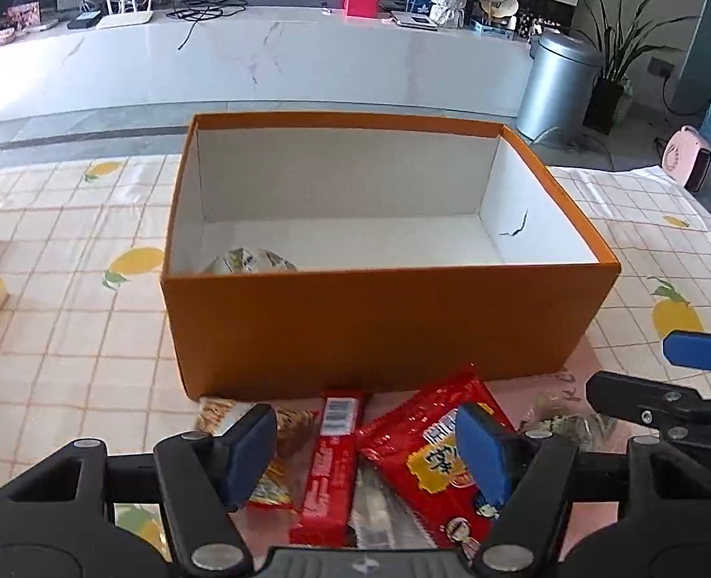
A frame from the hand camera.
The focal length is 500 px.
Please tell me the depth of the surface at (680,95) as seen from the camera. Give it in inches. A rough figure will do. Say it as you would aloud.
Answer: eighty-one inches
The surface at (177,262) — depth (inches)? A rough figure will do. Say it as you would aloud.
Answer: eleven inches
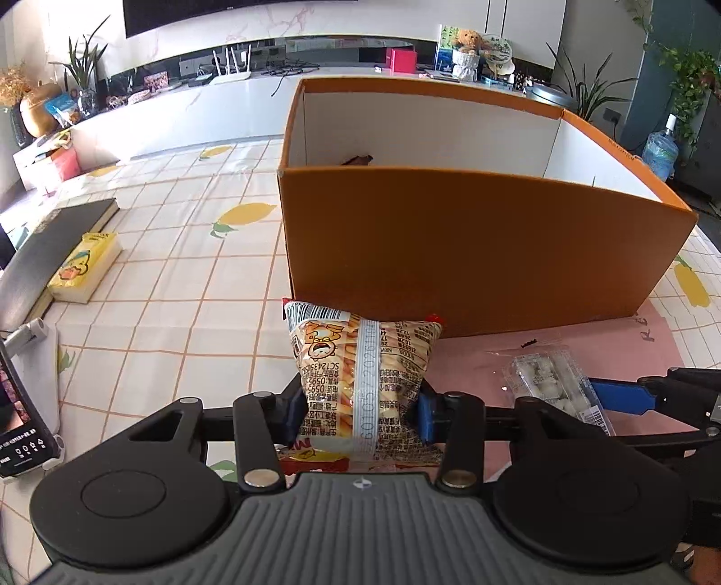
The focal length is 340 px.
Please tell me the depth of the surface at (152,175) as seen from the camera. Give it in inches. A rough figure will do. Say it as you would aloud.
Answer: fourteen inches
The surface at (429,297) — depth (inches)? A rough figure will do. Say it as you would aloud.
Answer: seven inches
